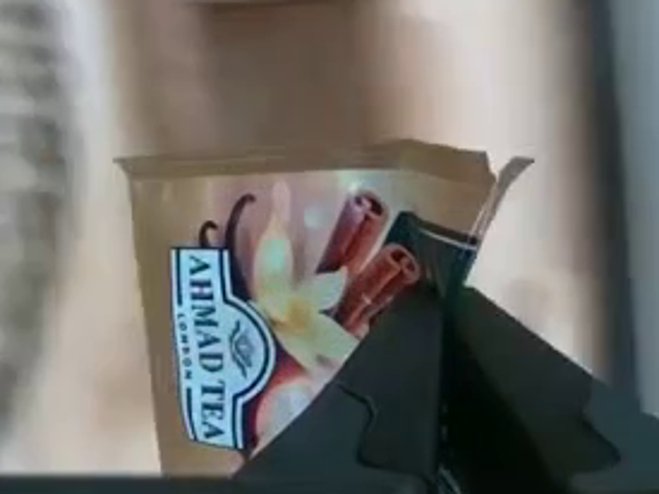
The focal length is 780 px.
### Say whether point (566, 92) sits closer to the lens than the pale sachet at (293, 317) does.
Nope

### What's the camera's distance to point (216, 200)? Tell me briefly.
Depth: 12.6 cm.

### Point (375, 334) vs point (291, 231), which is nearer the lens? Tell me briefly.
Going with point (375, 334).

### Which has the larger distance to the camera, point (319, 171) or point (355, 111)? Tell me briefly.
I'd go with point (355, 111).

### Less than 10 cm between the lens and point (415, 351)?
Yep

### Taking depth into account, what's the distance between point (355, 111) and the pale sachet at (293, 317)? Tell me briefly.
Roughly 15.8 cm.

